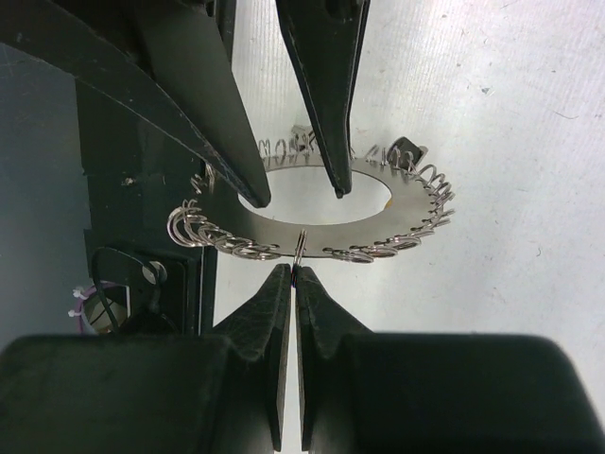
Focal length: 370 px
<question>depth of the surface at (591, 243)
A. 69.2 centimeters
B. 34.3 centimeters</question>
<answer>B</answer>
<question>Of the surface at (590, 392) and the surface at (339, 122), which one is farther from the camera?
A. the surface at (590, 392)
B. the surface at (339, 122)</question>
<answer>A</answer>
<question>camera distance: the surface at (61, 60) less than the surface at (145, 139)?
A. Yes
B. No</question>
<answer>A</answer>
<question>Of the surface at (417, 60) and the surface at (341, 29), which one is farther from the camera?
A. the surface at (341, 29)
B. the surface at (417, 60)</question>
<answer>B</answer>
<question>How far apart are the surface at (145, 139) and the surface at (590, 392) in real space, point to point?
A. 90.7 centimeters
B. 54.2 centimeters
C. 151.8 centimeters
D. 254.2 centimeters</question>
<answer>B</answer>
